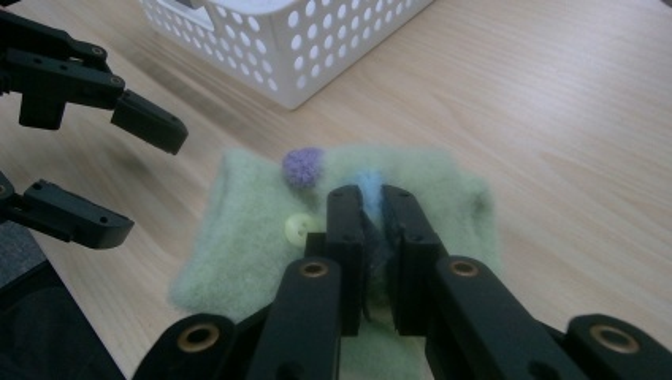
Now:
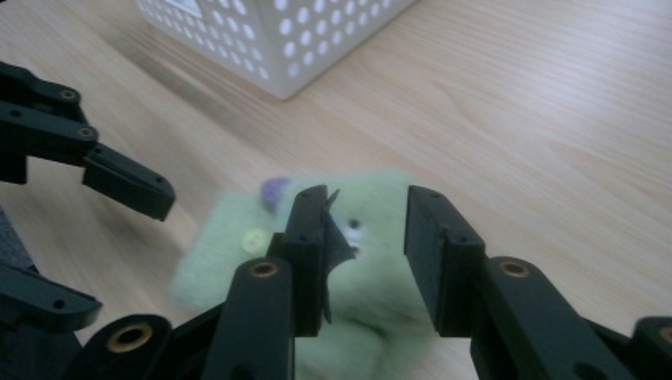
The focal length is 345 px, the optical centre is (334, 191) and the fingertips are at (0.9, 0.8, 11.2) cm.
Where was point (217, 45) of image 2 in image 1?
[227, 56]
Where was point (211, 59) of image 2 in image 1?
[219, 68]
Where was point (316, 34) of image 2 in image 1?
[323, 48]
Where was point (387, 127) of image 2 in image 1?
[390, 137]
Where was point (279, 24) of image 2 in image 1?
[291, 40]
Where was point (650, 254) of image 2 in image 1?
[634, 259]
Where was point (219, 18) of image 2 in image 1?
[231, 32]
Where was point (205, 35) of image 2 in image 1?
[215, 46]
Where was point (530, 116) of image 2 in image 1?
[524, 128]
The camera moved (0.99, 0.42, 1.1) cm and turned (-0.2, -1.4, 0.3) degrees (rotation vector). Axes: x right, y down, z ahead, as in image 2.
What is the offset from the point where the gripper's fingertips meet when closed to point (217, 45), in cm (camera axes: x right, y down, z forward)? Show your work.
In image 1: (227, 56)
Lens distortion: small
With the camera's turn undone = (227, 56) rotated by (0.2, 1.4, -0.3) degrees = (235, 56)
Shift in x = 235 - 217 = 18 px
Pixels from centre = 235 - 334 = -99 px
Depth = (focal length * move right - pixels from centre * move ahead) / shift = (345 * 0.99 - (-99) * 1.1) / 18 = (341.55 - (-108.9)) / 18 = 450.45 / 18 = 25.0 cm
Right of the camera = (x - centre x) * depth / focal length = (217 - 334) * 25.0 / 345 = -8.5 cm
Down from the camera = (y - centre y) * depth / focal length = (45 - 191) * 25.0 / 345 = -10.6 cm
From the fingertips = (right, down, depth) - fingertips = (-8.5, -10.6, 25.0) - (0.9, 0.8, 11.2) = (-9.4, -11.4, 13.8) cm
Between the fingers? no
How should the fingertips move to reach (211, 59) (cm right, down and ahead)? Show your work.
In image 1: (219, 68)
Lens distortion: small
With the camera's turn undone = (219, 68) rotated by (0.2, 1.4, -0.3) degrees = (228, 68)
Shift in x = 228 - 211 = 17 px
Pixels from centre = 228 - 334 = -106 px
Depth = (focal length * move right - pixels from centre * move ahead) / shift = (345 * 0.99 - (-106) * 1.1) / 17 = (341.55 - (-116.6)) / 17 = 458.15 / 17 = 26.9 cm
Right of the camera = (x - centre x) * depth / focal length = (211 - 334) * 26.9 / 345 = -9.6 cm
Down from the camera = (y - centre y) * depth / focal length = (59 - 191) * 26.9 / 345 = -10.3 cm
From the fingertips = (right, down, depth) - fingertips = (-9.6, -10.3, 26.9) - (0.9, 0.8, 11.2) = (-10.5, -11.1, 15.7) cm
Between the fingers? no
